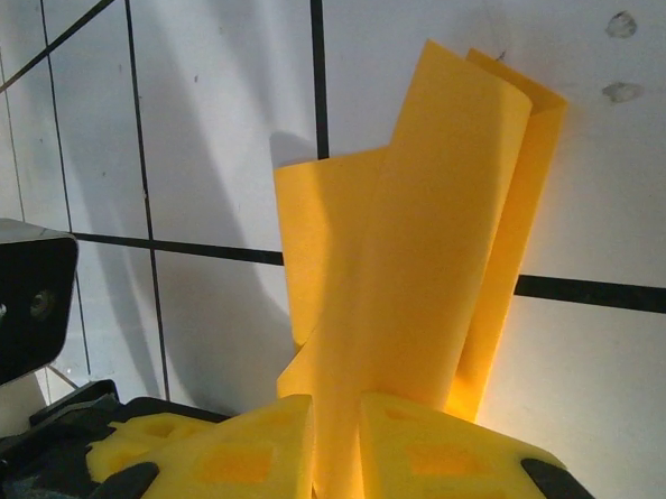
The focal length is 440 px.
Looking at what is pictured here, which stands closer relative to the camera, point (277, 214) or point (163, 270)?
point (277, 214)

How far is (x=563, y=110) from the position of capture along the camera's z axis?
7.3 cm

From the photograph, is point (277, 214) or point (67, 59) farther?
point (67, 59)

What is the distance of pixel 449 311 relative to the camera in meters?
0.086

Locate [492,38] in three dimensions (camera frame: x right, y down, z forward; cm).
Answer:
(2.9, -3.8, 7.9)

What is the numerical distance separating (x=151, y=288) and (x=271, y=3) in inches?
4.84

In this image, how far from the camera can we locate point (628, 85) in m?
0.067

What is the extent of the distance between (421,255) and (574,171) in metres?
0.030

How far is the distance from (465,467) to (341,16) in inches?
3.74

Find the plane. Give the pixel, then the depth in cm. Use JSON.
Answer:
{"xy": [415, 260], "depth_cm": 8.6}

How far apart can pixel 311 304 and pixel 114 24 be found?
146mm

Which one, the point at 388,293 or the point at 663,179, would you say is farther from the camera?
the point at 388,293

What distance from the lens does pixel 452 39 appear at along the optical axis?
0.084 m

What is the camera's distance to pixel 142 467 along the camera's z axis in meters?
0.063

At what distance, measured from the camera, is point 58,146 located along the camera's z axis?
0.795 ft

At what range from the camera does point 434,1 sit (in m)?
0.086

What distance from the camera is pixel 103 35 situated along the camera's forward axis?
0.185 meters

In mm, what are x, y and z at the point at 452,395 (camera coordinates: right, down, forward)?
(25, 31, 94)
